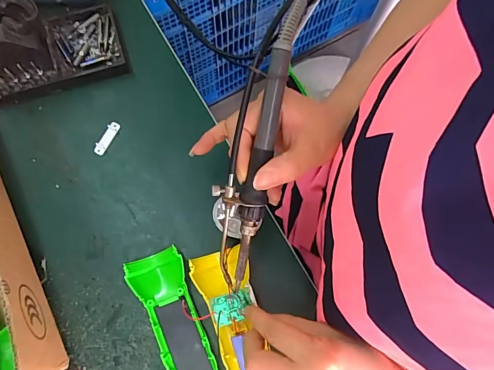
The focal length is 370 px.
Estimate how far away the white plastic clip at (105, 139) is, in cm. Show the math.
Edge pixels: (117, 122), (96, 154)
Real size ≈ 3.9 cm
Size in the image = √((117 - 96)² + (154 - 122)²) = 38 px
Depth = focal length × real size / size in the image = 370 × 3.9 / 38 = 38.0 cm
